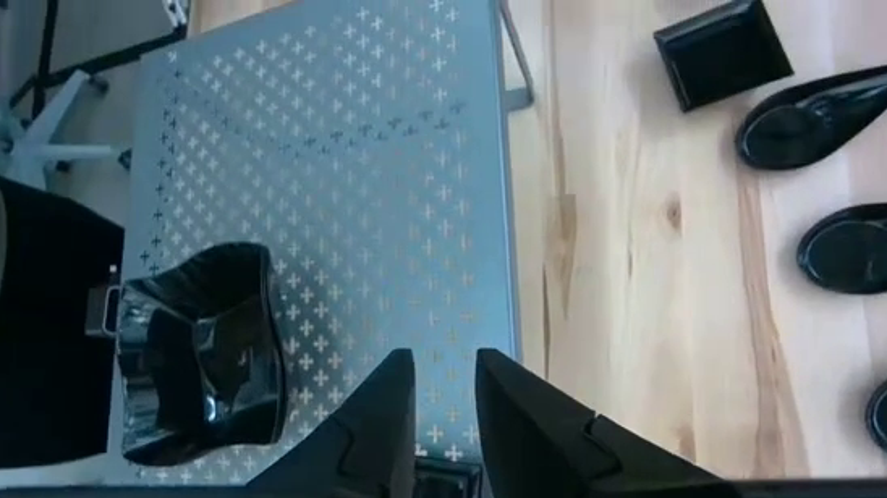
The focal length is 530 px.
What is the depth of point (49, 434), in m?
0.729
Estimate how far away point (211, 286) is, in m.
0.250
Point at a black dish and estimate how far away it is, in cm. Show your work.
Position in the image: (802, 123)
Opposite edges: (823, 80), (844, 143)
Size in pixels = sqrt((844 - 823)**2 + (143 - 80)**2) = 66 px
Physical size ~ 3.9 cm
Distance = focal length * physical size / size in pixels = 530 * 3.9 / 66 = 31.3 cm
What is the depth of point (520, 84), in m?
0.392
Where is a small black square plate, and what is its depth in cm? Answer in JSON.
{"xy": [722, 54], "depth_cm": 32.9}
